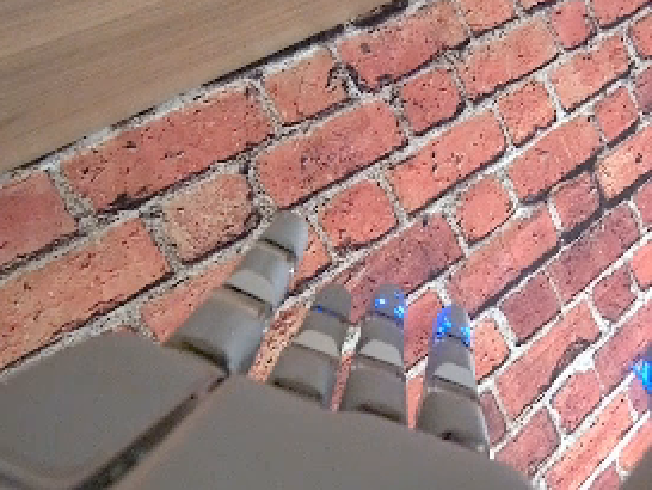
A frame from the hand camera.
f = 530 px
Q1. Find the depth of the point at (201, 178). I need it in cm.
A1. 56.0 centimeters

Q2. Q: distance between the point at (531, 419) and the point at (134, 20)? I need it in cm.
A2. 56.5 centimeters

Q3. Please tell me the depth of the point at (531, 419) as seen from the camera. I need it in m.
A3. 0.629 meters

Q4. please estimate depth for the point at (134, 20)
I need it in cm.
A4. 41.0 centimeters

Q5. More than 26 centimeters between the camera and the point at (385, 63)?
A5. yes

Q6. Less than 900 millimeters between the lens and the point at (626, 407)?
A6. yes

